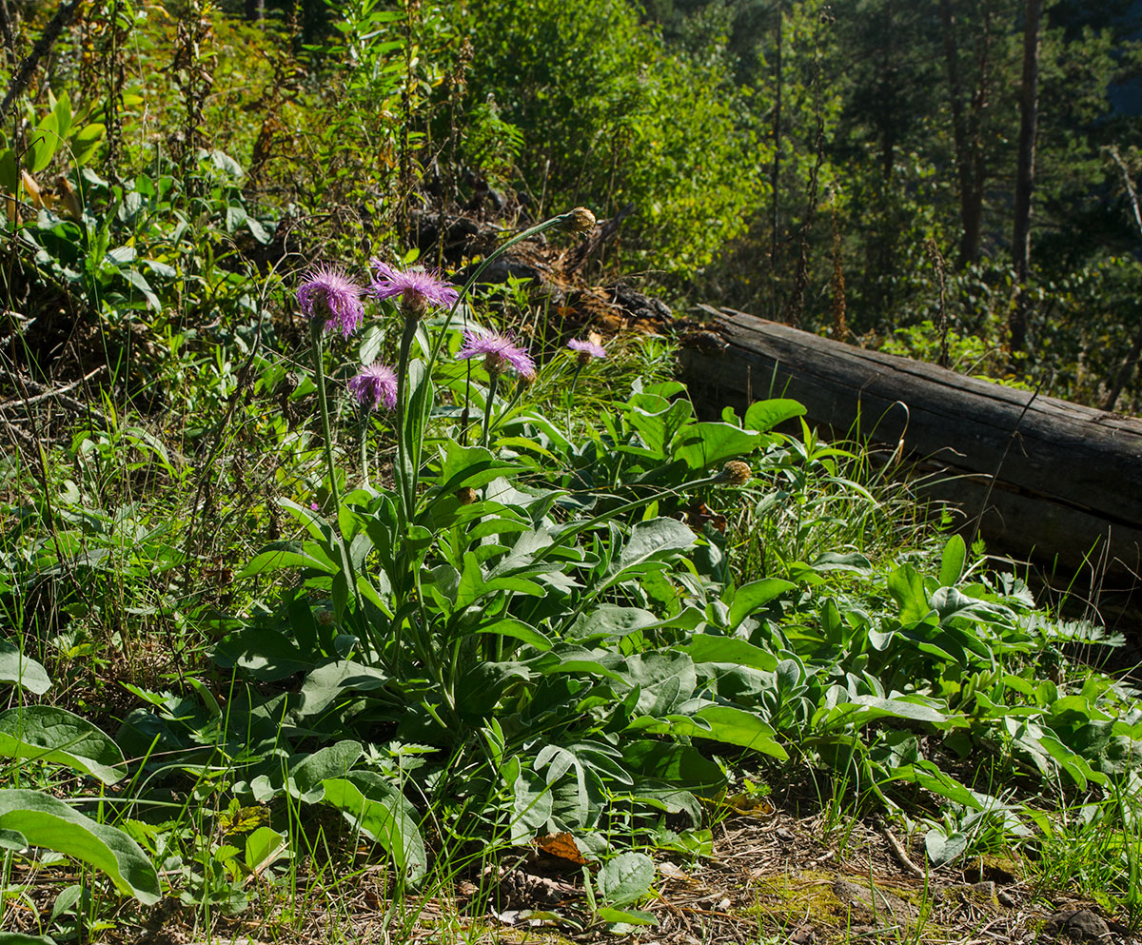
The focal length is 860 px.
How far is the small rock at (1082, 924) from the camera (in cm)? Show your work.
Opposite edges: (1045, 927), (1109, 928)
Actual size ≈ 11.5 cm
Apparent size = √((1109 − 1045)² + (928 − 927)²) = 64 px
Depth = focal length × actual size / apparent size = 860 × 11.5 / 64 = 154.5 cm
